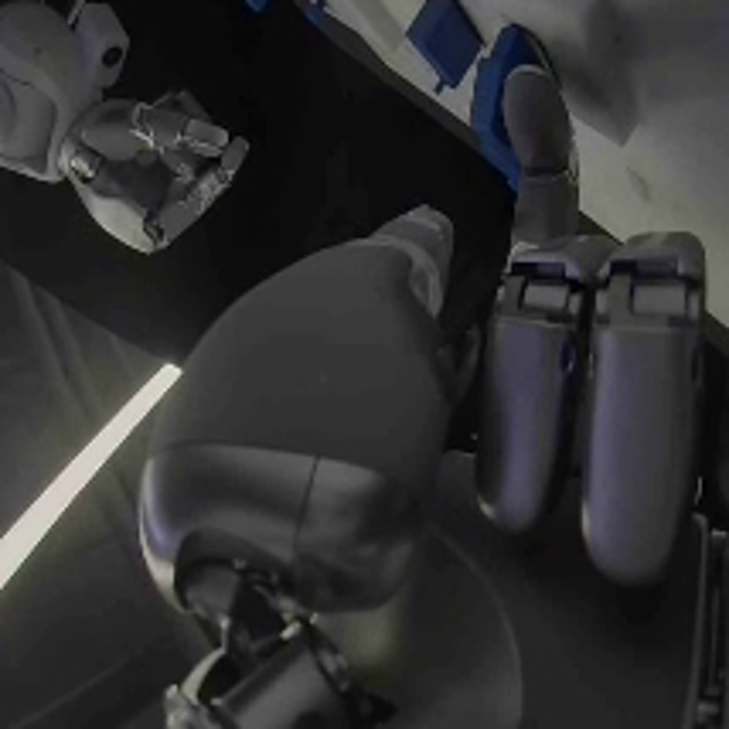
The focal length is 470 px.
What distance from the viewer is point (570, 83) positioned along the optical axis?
11.8 centimetres

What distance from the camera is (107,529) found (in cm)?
263.8

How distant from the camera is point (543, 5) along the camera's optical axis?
0.307ft

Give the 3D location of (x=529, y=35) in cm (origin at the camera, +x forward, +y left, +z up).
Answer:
(11.2, -4.7, 7.5)

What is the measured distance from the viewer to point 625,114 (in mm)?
117

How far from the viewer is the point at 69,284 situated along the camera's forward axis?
3.473ft

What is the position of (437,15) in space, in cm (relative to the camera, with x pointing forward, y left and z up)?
(13.3, -2.2, 9.3)

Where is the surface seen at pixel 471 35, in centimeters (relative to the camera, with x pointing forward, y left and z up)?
(14.0, -3.6, 9.2)

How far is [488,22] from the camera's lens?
4.99 inches

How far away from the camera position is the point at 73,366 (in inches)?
91.48

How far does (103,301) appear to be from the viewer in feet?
3.61

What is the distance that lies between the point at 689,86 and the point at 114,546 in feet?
10.51

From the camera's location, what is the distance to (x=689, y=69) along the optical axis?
0.08 m
